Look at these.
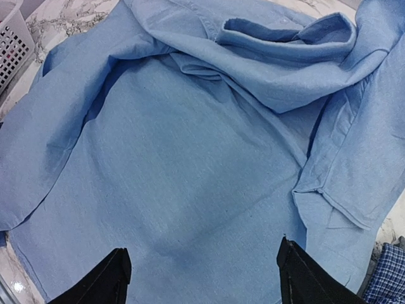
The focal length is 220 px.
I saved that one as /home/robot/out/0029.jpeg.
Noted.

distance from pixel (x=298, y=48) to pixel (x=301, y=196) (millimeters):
133
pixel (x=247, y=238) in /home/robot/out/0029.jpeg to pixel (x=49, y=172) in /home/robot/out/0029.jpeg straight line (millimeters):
242
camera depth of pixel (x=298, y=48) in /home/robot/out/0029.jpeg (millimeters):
166
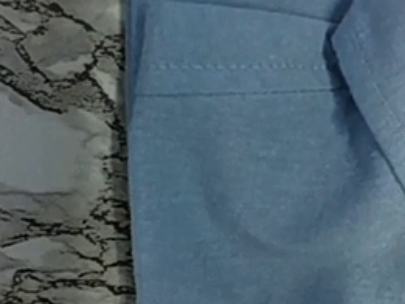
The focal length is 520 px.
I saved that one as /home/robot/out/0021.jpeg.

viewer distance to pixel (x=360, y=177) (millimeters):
120
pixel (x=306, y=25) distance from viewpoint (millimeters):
118
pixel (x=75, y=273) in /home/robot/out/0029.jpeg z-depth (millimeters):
191
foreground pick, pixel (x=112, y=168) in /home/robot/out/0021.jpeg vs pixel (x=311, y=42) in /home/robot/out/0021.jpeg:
pixel (x=311, y=42) in /home/robot/out/0021.jpeg
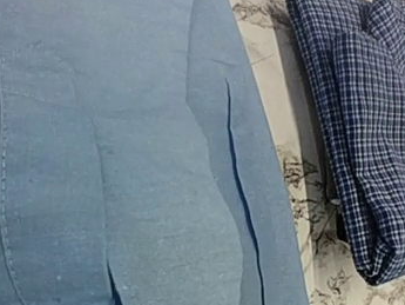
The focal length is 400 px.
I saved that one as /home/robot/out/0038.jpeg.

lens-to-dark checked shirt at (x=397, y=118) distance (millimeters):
261
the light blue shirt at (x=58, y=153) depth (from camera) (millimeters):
146
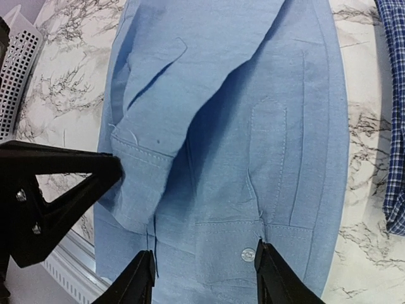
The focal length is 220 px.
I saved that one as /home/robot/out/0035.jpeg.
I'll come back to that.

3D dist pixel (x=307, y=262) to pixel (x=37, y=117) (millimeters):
466
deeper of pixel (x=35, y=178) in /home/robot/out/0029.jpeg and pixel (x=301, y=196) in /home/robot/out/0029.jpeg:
pixel (x=35, y=178) in /home/robot/out/0029.jpeg
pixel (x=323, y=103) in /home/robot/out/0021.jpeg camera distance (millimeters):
118
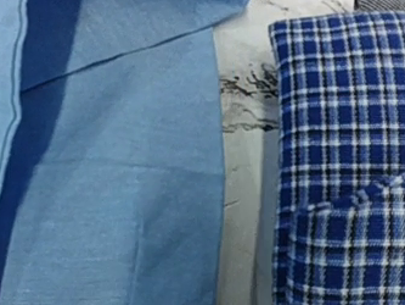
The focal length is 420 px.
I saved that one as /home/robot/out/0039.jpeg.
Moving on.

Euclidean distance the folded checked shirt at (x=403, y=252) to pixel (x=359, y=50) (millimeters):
49
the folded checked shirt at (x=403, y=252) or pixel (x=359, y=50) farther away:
pixel (x=359, y=50)
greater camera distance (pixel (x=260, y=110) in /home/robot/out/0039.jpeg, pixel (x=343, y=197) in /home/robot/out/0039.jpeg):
pixel (x=260, y=110) in /home/robot/out/0039.jpeg
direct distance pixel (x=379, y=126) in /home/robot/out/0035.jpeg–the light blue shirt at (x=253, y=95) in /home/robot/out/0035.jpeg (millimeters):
116
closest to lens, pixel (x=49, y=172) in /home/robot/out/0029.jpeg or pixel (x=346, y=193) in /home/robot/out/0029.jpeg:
pixel (x=346, y=193) in /home/robot/out/0029.jpeg
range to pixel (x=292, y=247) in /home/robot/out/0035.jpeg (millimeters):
147
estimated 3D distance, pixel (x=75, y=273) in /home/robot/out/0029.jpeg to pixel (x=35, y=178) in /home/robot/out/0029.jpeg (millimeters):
131
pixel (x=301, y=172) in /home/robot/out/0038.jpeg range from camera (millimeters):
267
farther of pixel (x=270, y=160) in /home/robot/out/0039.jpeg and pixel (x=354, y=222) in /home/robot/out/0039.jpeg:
pixel (x=270, y=160) in /home/robot/out/0039.jpeg
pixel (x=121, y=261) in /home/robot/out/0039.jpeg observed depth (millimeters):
120
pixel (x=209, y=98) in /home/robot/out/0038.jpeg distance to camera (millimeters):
213
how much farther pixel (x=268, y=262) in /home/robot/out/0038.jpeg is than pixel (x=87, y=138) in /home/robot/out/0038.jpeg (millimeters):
58
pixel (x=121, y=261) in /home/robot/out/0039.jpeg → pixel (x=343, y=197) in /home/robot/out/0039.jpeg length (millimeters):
68
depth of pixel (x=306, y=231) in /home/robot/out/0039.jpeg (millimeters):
83
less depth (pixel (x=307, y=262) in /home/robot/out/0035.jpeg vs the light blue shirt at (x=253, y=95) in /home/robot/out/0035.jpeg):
pixel (x=307, y=262) in /home/robot/out/0035.jpeg
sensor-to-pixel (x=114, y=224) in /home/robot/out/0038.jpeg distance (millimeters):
155
